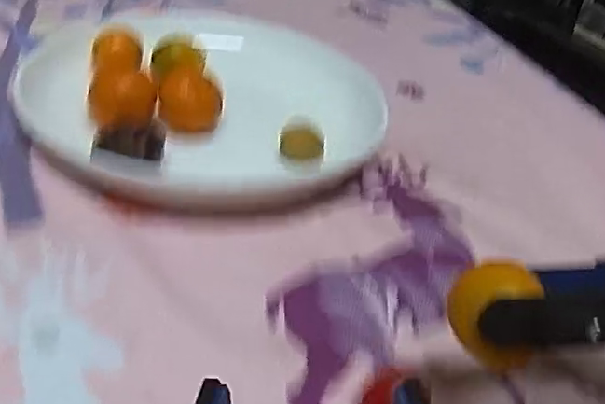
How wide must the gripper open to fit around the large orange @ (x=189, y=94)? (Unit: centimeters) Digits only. 4.0
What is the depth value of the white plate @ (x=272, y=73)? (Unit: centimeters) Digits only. 45.0
